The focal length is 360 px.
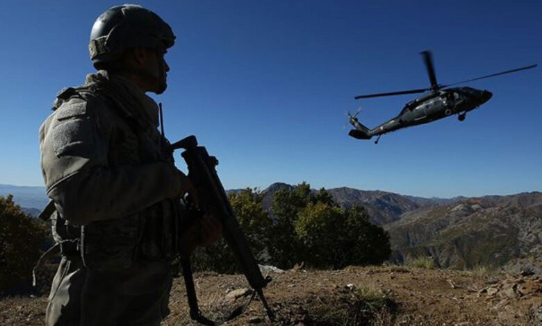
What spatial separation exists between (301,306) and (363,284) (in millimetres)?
2213

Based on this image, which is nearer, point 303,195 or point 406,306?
point 406,306

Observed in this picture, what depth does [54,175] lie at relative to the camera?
1389mm

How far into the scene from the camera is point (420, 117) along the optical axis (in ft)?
60.2

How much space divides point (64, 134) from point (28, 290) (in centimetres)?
5170

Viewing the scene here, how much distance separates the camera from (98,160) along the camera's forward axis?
1.43m

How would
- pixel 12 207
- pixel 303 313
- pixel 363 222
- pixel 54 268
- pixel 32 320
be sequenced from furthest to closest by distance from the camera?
pixel 363 222 > pixel 12 207 > pixel 54 268 > pixel 32 320 > pixel 303 313

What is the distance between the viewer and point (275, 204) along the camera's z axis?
36.3 m

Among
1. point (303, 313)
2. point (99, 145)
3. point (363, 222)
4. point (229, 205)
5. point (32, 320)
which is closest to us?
point (99, 145)

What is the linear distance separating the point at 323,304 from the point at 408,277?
3.73 m

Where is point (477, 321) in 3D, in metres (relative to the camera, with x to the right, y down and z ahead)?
(3.10, 2.38, 5.42)

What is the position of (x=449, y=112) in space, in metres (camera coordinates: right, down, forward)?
(8.38, -2.39, 16.95)

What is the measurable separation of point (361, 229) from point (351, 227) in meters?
0.91

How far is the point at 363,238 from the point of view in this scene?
1313 inches

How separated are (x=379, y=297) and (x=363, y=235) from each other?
2867cm

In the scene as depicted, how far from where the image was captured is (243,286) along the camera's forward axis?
24.7 feet

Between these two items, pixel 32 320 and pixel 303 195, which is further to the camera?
pixel 303 195

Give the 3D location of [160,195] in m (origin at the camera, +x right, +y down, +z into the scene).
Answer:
(-0.49, 0.14, 1.60)

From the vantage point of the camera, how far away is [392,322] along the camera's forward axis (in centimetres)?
540

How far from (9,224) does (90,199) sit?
27.6 m

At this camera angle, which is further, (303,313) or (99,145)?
(303,313)

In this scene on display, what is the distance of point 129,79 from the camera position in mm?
1906

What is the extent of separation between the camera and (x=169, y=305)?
715cm
